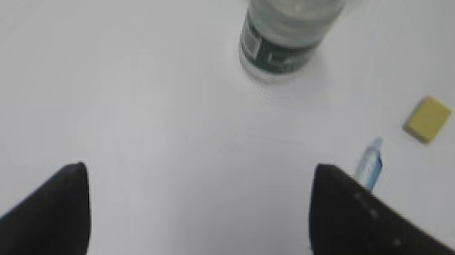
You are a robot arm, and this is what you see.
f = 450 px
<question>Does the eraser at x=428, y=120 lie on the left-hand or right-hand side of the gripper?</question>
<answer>The answer is right.</answer>
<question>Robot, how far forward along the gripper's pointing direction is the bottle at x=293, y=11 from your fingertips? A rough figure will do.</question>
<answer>16 centimetres ahead.</answer>
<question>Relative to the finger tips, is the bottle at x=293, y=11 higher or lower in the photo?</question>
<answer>In the photo, the bottle at x=293, y=11 appears higher than the finger tips.</answer>
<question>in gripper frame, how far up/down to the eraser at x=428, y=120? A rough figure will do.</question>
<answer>Move 8 centimetres down.</answer>
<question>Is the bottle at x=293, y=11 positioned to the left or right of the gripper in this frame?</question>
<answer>I'd say right.</answer>
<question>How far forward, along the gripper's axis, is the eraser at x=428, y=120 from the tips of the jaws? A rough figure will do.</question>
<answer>It's 21 centimetres.</answer>
